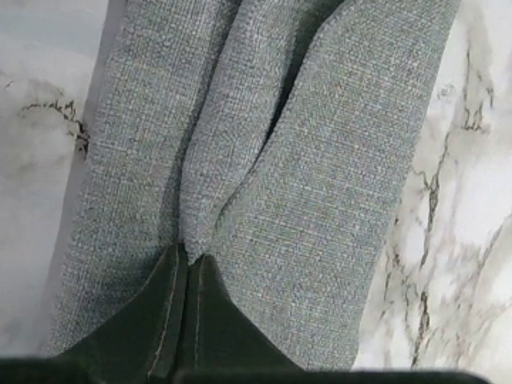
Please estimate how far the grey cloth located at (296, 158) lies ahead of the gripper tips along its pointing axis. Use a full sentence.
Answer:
The grey cloth located at (296, 158) lies ahead of the gripper tips, along the gripper axis, by 2.1 cm.
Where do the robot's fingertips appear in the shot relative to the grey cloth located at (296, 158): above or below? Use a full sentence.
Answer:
In the shot, the robot's fingertips are below the grey cloth located at (296, 158).
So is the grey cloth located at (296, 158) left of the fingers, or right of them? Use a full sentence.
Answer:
To reach the grey cloth located at (296, 158), the hand has to go right.
